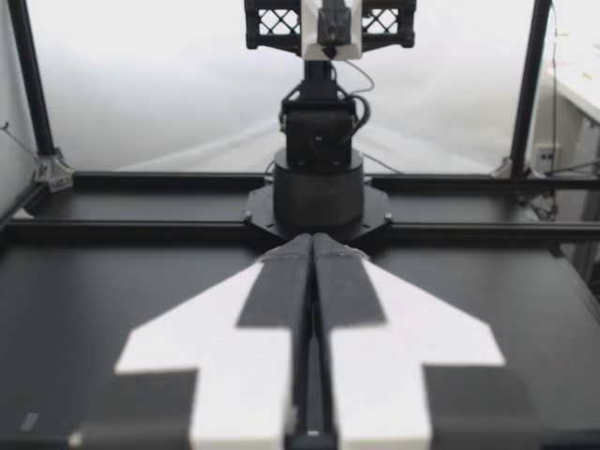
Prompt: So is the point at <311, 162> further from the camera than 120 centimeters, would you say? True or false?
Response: false

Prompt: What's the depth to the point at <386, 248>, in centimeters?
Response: Roughly 75.3 centimeters from the viewpoint.

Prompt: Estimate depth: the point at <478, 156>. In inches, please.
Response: Looks like 38.4 inches.

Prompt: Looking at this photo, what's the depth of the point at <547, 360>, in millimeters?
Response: Somewhere near 571 millimeters.

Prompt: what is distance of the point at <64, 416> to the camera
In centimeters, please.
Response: Close to 50.6 centimeters.

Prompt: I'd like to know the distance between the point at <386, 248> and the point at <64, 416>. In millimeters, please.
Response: They're about 411 millimeters apart.

